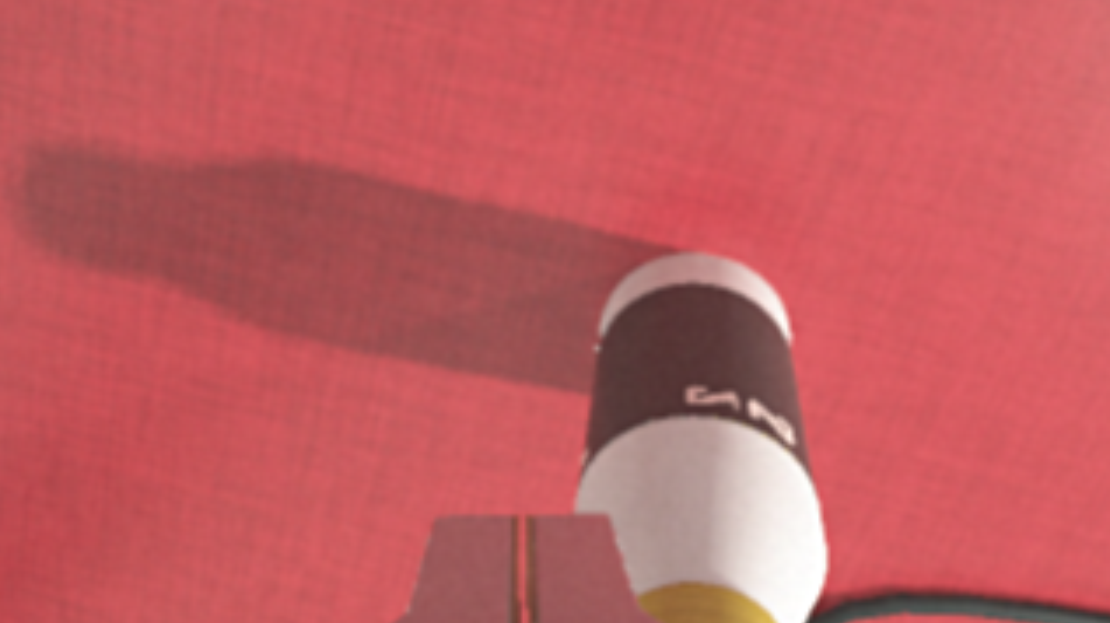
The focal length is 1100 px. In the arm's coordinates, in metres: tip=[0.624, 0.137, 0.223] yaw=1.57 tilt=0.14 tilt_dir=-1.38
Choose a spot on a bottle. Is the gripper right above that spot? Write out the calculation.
Bottle: at (705, 456)
Going straight down, the gripper lands at: (599, 168)
Gap right in the picture ≈ 0.024 m
Gap up in the picture ≈ -0.021 m
Picture right, in the arm's axes = (cos(yaw), sin(yaw)) = (cos(1.57), sin(1.57)) = (0.001, 1.000)
Picture up, in the arm's axes = (-sin(yaw), cos(yaw)) = (-1.000, 0.001)
Move = gap right × picture right + gap up × picture up = 0.024 × (0.001, 1.000) + (-0.021) × (-1.000, 0.001) = (0.021, 0.024) m
New position = tip + move = (0.624, 0.137) + (0.021, 0.024) = (0.645, 0.161) m
Length of the move = √(0.021² + 0.024²) = 0.032 m
Lined up (within 0.02 m)? 0.032 ≥ 0.02, so no
